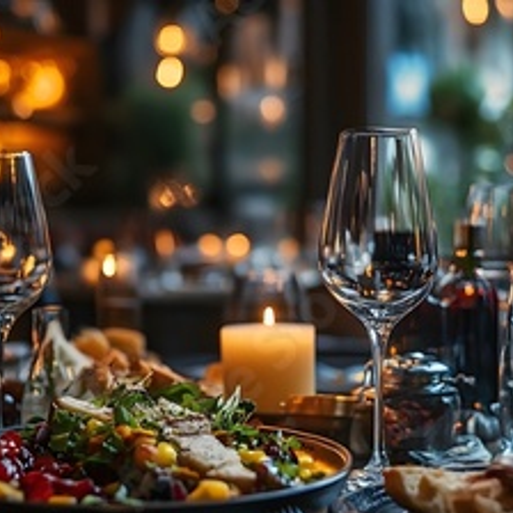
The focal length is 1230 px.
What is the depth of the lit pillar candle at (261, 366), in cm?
138.0
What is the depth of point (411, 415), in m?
1.204
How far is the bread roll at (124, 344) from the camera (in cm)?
168.1
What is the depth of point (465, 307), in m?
1.416
